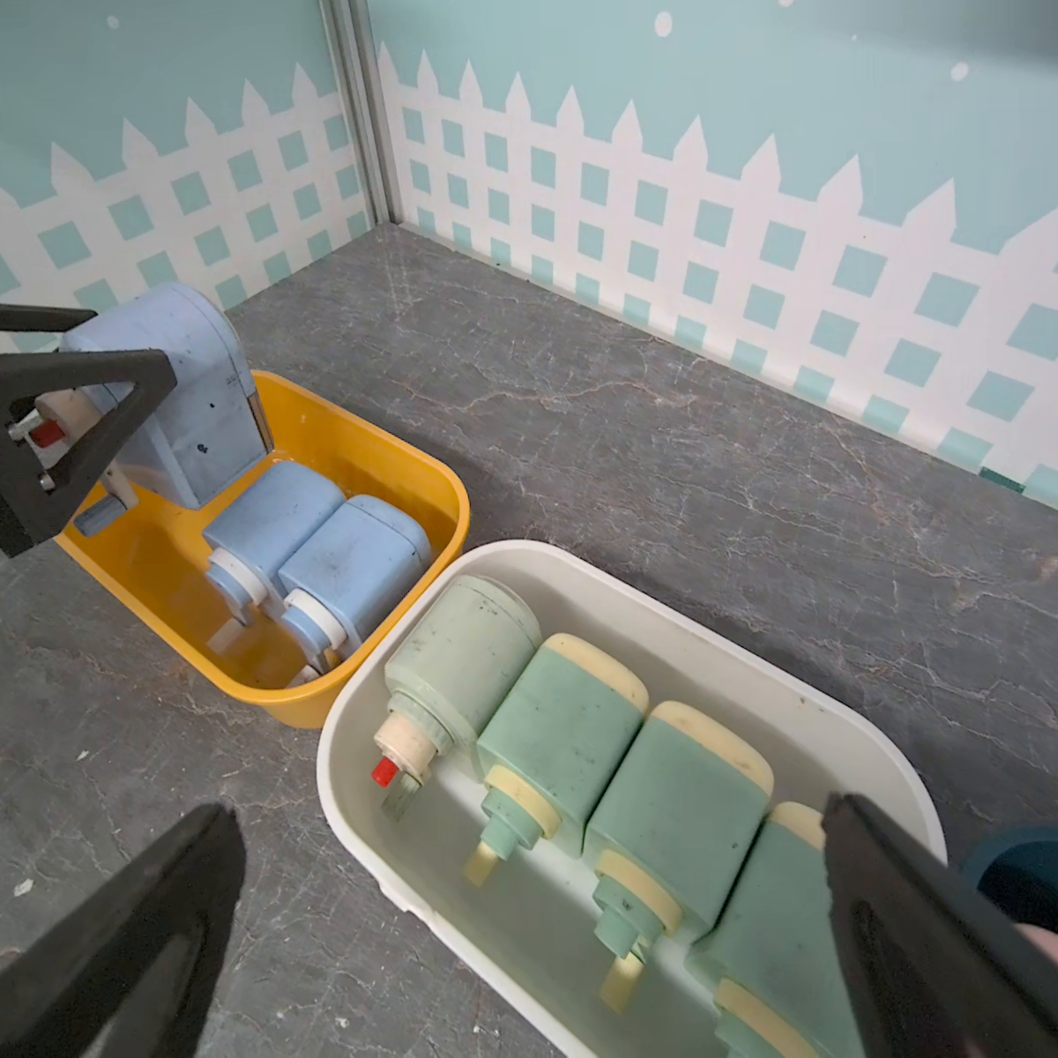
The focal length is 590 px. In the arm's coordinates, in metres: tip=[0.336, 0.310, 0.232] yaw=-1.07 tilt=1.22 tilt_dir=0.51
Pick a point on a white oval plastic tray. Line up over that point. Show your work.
White oval plastic tray: pixel (517, 927)
Going straight down, the gripper lands at: (540, 991)
Gap right in the picture ≈ -0.011 m
Gap up in the picture ≈ 0.029 m
Picture right, in the arm's axes = (cos(yaw), sin(yaw)) = (cos(-1.07), sin(-1.07)) = (0.480, -0.877)
Picture up, in the arm's axes = (-sin(yaw), cos(yaw)) = (0.877, 0.480)
Move = gap right × picture right + gap up × picture up = -0.011 × (0.480, -0.877) + 0.029 × (0.877, 0.480) = (0.020, 0.024) m
Target = tip + move = (0.336, 0.310) + (0.020, 0.024) = (0.356, 0.334) m
Length of the move = √(0.020² + 0.024²) = 0.031 m
Already lined up (within 0.02 m)? 0.031 ≥ 0.02, so no
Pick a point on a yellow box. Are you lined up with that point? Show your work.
Yellow box: pixel (147, 556)
Going straight down, the gripper lands at: (540, 991)
Gap right in the picture ≈ -0.266 m
Gap up in the picture ≈ 0.224 m
Picture right, in the arm's axes = (cos(yaw), sin(yaw)) = (cos(-1.07), sin(-1.07)) = (0.480, -0.877)
Picture up, in the arm's axes = (-sin(yaw), cos(yaw)) = (0.877, 0.480)
Move = gap right × picture right + gap up × picture up = -0.266 × (0.480, -0.877) + 0.224 × (0.877, 0.480) = (0.069, 0.341) m
Target = tip + move = (0.336, 0.310) + (0.069, 0.341) = (0.405, 0.651) m
Length of the move = √(0.069² + 0.341²) = 0.348 m
Lined up (within 0.02 m)? 0.348 ≥ 0.02, so no
